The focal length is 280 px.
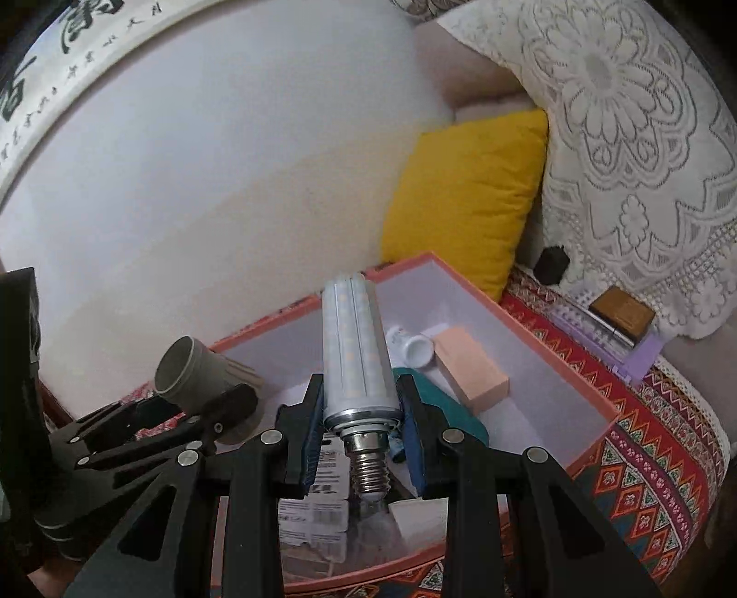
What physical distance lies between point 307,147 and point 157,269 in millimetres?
479

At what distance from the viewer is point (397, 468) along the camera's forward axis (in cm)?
27.0

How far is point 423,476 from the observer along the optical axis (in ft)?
0.222

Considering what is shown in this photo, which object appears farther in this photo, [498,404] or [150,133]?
[150,133]

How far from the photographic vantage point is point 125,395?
67.1cm

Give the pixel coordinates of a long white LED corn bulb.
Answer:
[353,350]

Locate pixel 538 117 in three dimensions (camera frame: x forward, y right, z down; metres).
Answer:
(0.333, 0.306, -0.341)

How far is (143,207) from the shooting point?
1.637 feet

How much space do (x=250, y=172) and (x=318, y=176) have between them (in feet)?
0.526

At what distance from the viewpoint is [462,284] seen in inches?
12.26

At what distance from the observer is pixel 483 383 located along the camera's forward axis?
0.955 ft

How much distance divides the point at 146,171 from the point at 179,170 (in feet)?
0.318

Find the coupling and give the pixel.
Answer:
(194, 373)

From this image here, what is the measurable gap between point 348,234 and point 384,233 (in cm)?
9.0

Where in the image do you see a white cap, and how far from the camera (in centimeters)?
(417, 350), 37.0 centimeters

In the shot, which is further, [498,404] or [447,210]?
[447,210]

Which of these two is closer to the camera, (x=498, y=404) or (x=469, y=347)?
(x=498, y=404)

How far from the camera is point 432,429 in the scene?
8.4 centimetres

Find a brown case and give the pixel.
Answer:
(622, 315)

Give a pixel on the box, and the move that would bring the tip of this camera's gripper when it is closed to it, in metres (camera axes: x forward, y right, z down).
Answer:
(594, 405), offset (0.020, 0.172, 0.032)

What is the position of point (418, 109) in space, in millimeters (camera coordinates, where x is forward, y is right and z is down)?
(591, 148, -534)

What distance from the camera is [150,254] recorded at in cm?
55.4
